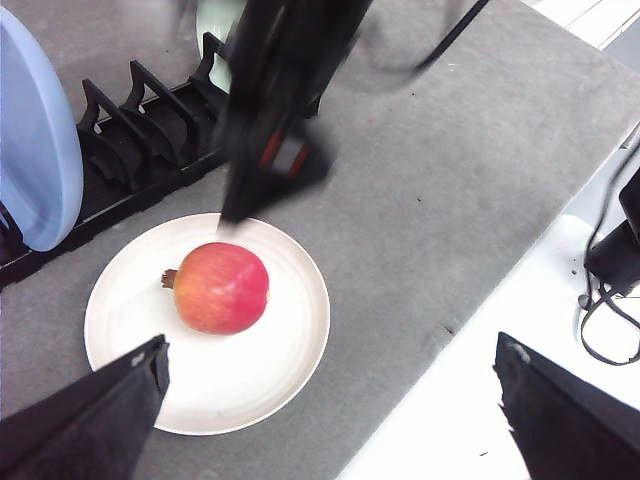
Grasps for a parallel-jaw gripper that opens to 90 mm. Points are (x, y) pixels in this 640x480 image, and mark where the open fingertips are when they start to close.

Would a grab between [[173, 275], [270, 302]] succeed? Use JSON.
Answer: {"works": true}

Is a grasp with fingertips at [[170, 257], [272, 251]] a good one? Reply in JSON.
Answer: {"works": false, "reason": "slips"}

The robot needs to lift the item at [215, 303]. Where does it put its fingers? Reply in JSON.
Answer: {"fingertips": [[167, 294], [274, 285]]}

